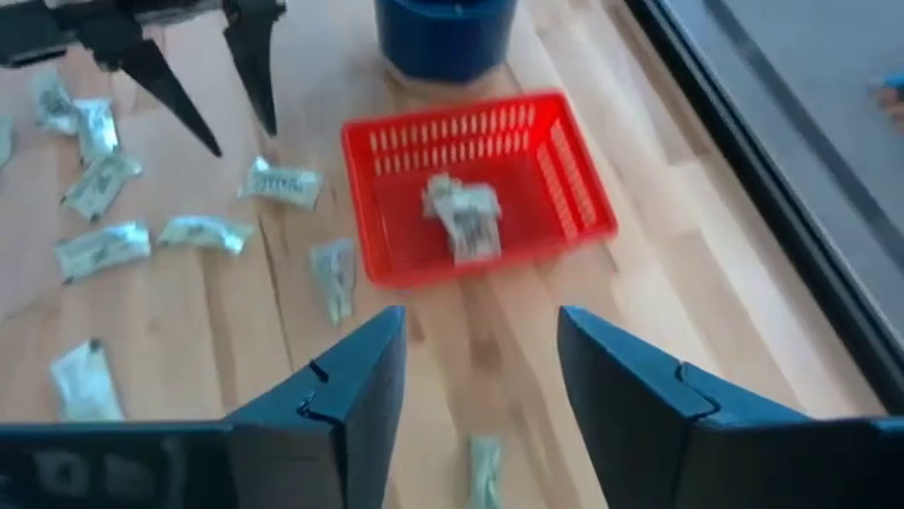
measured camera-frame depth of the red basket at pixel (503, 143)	13.4 inches
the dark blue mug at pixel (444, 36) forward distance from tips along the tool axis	9.7 inches
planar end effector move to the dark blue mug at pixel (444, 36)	Left 0.6 inches; up 3.3 inches
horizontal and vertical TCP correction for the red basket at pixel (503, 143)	Right 1.2 inches; up 0.5 inches
